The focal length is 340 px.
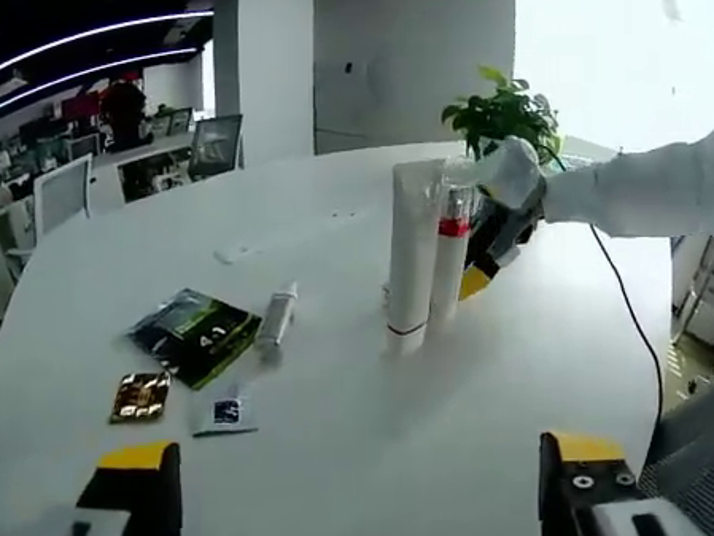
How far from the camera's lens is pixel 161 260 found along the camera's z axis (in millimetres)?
503

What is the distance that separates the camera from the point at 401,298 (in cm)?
28.9

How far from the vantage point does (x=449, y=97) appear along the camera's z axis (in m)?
2.497

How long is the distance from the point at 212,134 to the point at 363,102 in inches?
68.19

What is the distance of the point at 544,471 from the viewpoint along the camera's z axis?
0.080 meters

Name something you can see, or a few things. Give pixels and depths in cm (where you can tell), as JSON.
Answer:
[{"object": "red band", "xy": [454, 228]}, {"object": "tall white tube", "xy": [407, 247], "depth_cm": 26.3}, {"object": "small white tube", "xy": [274, 322], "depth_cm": 32.8}, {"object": "small sachet", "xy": [225, 414], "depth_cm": 25.6}, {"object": "green sachet", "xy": [190, 331], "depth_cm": 34.6}, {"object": "potted plant", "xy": [500, 112], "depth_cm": 85.8}]

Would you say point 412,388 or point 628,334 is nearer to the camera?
point 412,388

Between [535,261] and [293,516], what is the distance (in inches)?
19.59

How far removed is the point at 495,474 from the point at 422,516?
67mm

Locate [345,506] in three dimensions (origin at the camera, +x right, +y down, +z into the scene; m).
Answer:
(-0.009, 0.165, 0.191)

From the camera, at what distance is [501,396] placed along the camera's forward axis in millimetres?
272

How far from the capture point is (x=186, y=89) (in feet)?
14.937

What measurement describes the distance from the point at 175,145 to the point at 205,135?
36.7 centimetres

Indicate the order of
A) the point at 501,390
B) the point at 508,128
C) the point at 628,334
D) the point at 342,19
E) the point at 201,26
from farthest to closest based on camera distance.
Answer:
the point at 201,26, the point at 342,19, the point at 508,128, the point at 628,334, the point at 501,390

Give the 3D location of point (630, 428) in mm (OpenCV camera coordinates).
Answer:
(266, 151, 216)

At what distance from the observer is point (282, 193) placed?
786 millimetres

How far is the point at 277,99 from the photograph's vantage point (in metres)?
2.645
